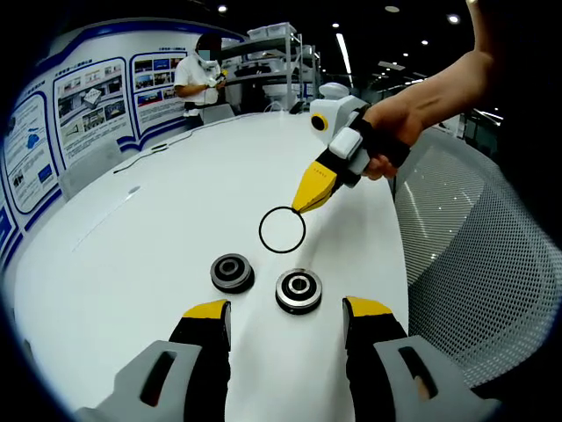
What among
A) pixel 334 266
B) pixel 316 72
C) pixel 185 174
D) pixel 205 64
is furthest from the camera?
pixel 316 72

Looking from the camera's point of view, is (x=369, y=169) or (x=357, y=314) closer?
(x=357, y=314)

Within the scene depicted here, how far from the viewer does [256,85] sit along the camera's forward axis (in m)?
2.28

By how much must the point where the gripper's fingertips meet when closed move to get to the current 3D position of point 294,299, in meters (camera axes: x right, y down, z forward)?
(0.005, 0.013, 0.031)

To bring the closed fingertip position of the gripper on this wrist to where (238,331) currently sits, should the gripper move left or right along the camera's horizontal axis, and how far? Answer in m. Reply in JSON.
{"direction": "left", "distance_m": 0.044}

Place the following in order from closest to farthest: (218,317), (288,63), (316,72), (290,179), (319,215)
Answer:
(218,317) < (319,215) < (290,179) < (288,63) < (316,72)

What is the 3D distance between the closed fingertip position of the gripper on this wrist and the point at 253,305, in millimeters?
62

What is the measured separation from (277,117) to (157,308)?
1290mm

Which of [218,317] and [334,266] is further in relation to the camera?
[334,266]

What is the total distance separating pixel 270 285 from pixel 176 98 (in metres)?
2.73

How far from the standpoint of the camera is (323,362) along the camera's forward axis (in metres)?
0.11

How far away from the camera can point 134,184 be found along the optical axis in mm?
414

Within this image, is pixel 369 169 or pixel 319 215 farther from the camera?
pixel 319 215

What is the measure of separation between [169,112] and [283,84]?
5.322ft

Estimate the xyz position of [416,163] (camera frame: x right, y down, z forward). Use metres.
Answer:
(0.277, -0.108, 0.307)

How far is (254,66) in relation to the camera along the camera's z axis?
187.0 centimetres

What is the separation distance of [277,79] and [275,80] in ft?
0.26

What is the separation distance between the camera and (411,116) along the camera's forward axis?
175 millimetres

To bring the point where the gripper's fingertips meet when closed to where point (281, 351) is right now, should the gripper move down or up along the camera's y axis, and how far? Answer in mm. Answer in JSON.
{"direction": "down", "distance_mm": 54}

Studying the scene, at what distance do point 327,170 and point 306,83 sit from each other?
11.694 ft

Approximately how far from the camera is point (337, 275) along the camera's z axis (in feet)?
0.61

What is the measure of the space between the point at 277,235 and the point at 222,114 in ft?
5.29

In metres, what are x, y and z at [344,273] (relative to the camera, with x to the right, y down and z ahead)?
(0.065, 0.063, 0.186)

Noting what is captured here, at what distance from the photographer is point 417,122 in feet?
0.57

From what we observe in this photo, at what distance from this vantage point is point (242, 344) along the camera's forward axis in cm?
12.9

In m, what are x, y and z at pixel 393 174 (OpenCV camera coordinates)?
(0.150, -0.056, 0.219)

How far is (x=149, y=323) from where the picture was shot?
0.431ft
